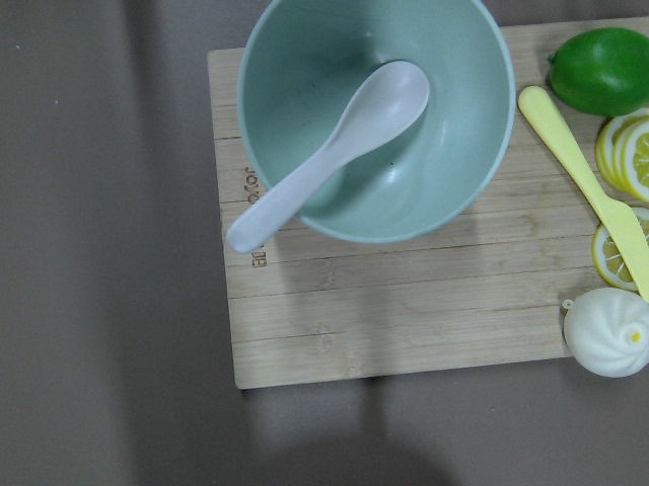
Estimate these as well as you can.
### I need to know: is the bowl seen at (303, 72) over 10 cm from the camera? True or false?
True

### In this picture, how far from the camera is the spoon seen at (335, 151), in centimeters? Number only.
24.3

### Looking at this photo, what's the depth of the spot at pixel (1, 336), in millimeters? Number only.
334

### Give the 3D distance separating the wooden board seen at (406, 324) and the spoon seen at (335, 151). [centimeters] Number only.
14.8

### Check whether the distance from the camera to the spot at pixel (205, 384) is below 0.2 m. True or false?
False

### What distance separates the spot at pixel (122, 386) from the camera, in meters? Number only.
0.335

